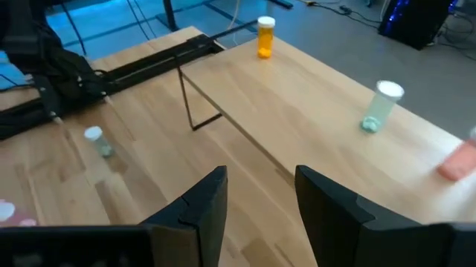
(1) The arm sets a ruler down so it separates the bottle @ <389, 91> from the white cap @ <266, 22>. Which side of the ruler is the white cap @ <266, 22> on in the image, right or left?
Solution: left
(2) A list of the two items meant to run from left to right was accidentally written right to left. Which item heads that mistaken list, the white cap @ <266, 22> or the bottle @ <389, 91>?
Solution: the bottle
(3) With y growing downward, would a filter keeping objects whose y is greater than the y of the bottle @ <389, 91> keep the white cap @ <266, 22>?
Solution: no
